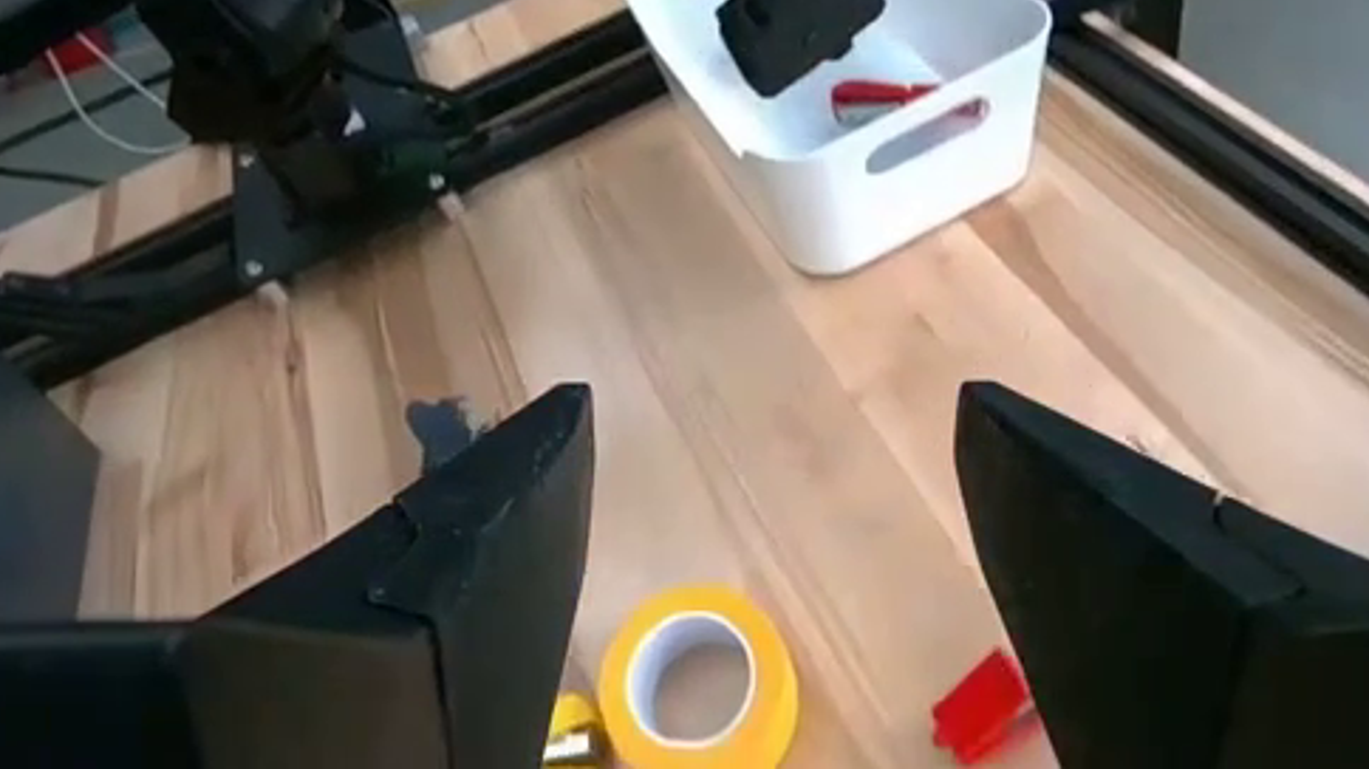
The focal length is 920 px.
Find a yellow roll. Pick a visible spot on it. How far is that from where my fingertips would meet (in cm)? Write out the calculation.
Where the fingertips would meet: at (790, 414), depth ≈ 10.9 cm
Yellow roll: at (700, 614), depth ≈ 30.1 cm
Forward = object depth - fingertip depth = 30.1 - 10.9 = 19.2 cm
Right of the fingertips ≈ -1.1 cm
Down from the fingertips ≈ 9.9 cm
Distance = √(forward² + right² + down²) = √(19.2² + (-1.1)² + 9.9²) = 21.6 cm
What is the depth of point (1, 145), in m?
2.473
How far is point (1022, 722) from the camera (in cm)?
27.7
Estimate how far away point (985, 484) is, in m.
0.096
